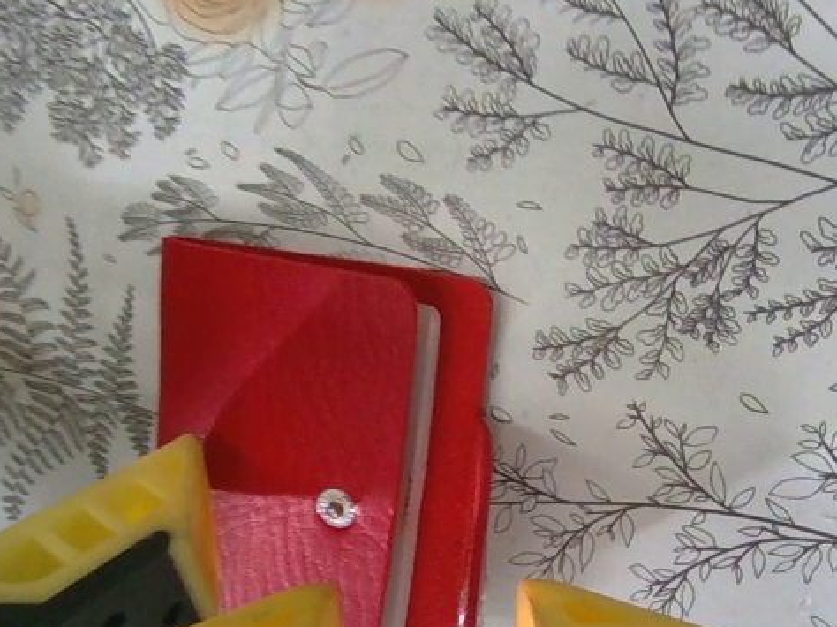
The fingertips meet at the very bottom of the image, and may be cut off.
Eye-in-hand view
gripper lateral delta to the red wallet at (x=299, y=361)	left: 2.7 centimeters
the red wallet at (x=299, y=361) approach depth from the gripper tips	6.7 centimeters
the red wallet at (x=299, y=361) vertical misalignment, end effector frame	up: 0.6 centimeters
